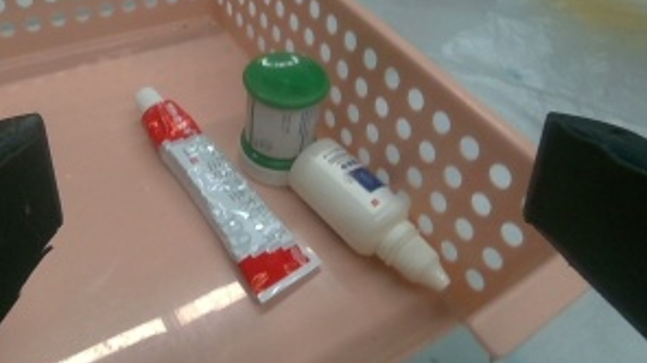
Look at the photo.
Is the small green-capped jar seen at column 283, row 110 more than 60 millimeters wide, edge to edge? nope
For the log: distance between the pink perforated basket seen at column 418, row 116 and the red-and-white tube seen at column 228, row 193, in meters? 0.091
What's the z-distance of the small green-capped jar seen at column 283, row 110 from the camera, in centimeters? 20.7
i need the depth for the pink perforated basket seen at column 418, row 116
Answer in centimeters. 19.2
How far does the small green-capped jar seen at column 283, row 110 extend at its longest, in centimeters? 5.6
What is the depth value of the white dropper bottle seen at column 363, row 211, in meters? 0.200
